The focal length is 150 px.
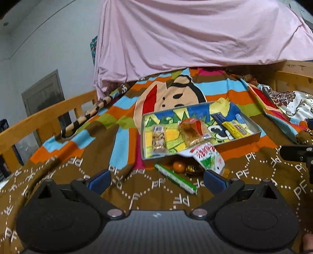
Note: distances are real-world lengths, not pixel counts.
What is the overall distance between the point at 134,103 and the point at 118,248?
58.0 centimetres

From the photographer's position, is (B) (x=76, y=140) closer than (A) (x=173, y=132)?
Yes

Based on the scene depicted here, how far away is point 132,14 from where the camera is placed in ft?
2.50

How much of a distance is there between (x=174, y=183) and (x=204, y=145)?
10.8cm

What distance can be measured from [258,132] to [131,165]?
370 millimetres

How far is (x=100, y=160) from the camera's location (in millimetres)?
332

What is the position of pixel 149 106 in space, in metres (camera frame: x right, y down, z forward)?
(-0.035, -0.123, 0.597)

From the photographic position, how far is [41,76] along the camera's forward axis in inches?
46.26

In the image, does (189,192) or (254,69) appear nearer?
(189,192)

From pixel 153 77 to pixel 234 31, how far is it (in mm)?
530

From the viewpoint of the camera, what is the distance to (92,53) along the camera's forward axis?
1.03m

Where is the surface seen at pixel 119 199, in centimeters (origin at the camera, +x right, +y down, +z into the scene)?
(-7.1, 12.1, 24.7)

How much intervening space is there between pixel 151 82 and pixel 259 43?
65.0 cm

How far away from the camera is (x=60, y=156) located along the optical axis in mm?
292

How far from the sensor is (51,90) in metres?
1.24

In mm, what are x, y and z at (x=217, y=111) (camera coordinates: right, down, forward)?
(234, -94, 529)

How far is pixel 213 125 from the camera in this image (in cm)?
46.9

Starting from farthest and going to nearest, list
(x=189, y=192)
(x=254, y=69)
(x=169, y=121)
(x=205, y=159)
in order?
(x=254, y=69), (x=169, y=121), (x=205, y=159), (x=189, y=192)

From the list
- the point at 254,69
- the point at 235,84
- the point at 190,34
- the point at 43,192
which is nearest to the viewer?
the point at 43,192

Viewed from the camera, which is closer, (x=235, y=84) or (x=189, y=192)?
(x=189, y=192)

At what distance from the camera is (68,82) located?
1178 mm

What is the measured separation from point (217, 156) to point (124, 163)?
226mm

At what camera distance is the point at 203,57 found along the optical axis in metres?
0.68
